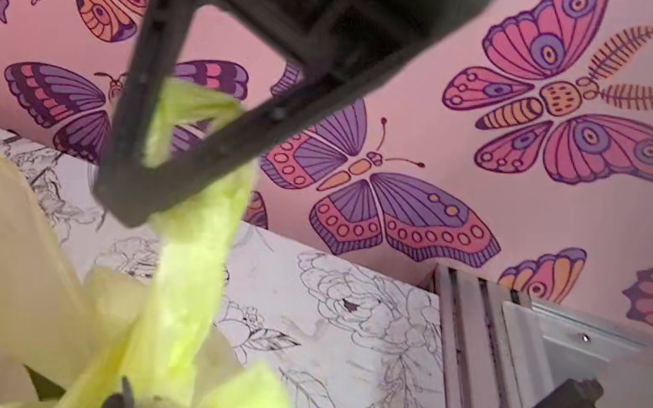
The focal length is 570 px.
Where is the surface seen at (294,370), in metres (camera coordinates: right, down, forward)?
(-0.035, 0.131, 0.527)

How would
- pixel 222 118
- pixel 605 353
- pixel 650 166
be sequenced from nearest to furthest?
pixel 222 118 → pixel 650 166 → pixel 605 353

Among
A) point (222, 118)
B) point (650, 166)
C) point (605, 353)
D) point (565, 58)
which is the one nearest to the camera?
point (222, 118)

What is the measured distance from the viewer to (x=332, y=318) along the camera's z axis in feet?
1.945

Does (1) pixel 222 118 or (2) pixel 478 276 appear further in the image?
(2) pixel 478 276

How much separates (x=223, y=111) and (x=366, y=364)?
44.6 cm

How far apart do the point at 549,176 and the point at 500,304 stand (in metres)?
0.134

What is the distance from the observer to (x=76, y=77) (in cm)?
64.3

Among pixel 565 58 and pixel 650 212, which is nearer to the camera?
pixel 565 58

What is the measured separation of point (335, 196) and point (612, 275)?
10.39 inches

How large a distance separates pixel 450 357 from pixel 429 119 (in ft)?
0.685

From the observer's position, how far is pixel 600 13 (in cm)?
56.1

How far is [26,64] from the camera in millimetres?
641

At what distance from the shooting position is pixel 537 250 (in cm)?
68.7

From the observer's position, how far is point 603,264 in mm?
685

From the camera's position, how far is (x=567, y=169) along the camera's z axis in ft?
2.090

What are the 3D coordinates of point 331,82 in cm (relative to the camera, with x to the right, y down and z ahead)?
(0.0, -2.6, 13.3)

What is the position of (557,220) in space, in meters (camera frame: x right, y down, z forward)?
(0.209, 0.008, 0.666)

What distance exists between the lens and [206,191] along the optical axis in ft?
0.471

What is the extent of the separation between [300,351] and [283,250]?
127 mm

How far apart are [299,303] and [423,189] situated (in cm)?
18.0

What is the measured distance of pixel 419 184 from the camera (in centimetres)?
66.5

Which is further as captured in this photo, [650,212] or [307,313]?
[650,212]
